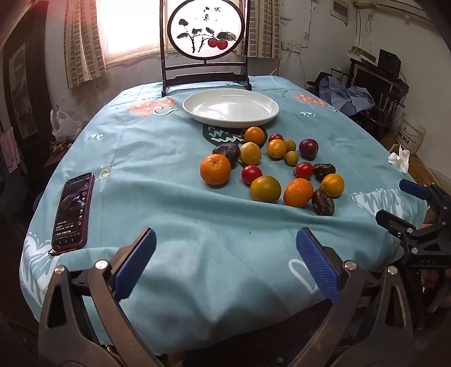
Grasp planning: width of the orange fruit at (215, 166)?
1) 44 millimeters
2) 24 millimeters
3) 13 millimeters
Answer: 1
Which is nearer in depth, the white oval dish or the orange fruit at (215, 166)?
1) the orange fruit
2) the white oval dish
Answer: 1
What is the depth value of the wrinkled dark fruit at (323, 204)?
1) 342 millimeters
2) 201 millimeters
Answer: 2
